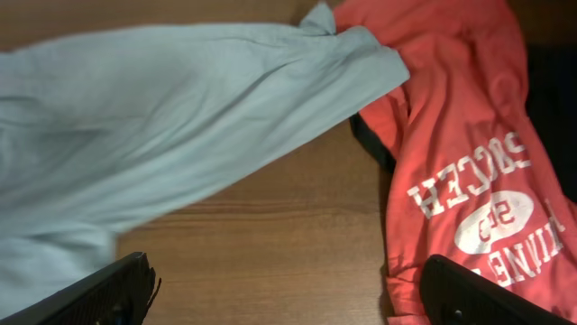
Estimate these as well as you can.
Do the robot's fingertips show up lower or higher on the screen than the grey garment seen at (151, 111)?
lower

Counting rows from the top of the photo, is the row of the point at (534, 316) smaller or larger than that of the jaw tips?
larger

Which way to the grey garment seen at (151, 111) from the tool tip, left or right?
left

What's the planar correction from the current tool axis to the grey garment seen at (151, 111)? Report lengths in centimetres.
19.8 left; 3.8 down

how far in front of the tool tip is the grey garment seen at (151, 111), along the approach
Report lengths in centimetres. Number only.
34.2

